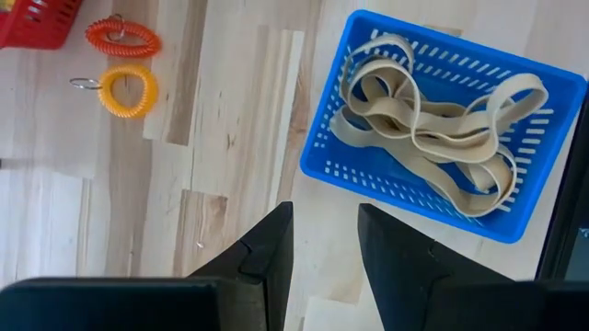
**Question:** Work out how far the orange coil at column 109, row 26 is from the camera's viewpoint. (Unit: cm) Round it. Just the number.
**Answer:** 26

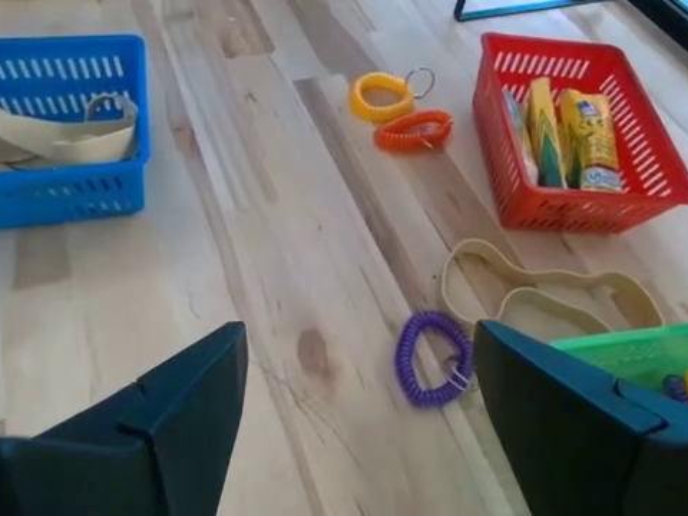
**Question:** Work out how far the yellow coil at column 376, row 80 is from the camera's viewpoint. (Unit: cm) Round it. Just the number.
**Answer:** 38

